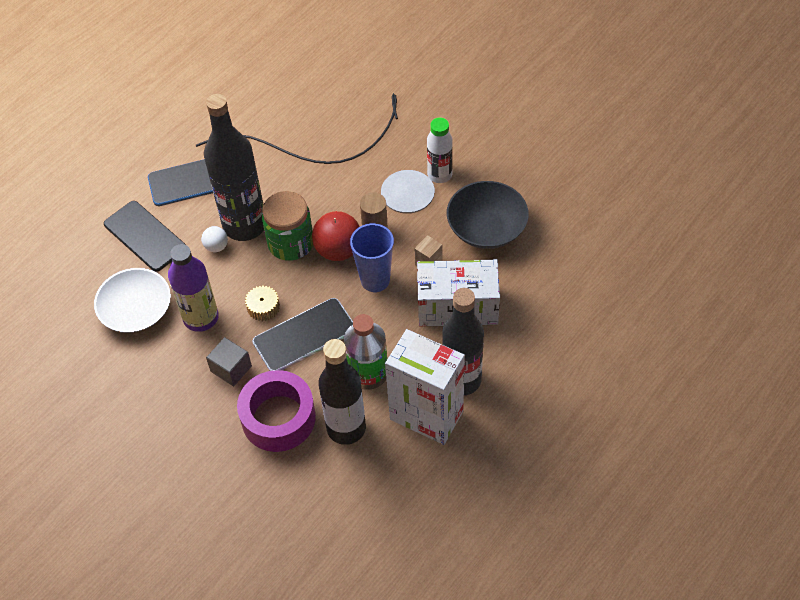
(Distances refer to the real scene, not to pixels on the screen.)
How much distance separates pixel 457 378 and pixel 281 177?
1.899 feet

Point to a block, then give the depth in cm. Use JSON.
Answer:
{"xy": [229, 361], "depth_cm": 185.3}

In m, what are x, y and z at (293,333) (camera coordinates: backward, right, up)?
(-1.921, -0.168, -0.053)

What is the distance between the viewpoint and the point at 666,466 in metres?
1.786

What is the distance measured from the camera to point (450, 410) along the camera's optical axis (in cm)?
176.0

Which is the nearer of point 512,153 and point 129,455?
point 129,455

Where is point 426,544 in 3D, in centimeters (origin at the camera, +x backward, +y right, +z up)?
(-173.1, 3.8, -34.8)

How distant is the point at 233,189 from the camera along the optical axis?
1.917 meters

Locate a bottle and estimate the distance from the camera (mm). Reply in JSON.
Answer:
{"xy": [341, 396], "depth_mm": 1701}

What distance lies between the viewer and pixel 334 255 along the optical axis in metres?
1.962

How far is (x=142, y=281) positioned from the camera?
77.97 inches

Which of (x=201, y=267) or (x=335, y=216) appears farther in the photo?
(x=335, y=216)

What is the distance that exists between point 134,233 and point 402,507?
26.33 inches

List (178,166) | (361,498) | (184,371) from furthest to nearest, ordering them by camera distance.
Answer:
(178,166) → (184,371) → (361,498)

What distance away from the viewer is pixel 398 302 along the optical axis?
195.7 cm

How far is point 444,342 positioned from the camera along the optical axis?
1762 millimetres

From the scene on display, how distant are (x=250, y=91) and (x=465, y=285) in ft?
2.031

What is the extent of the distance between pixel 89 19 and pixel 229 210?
0.626 m

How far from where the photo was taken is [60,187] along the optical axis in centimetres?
210.8
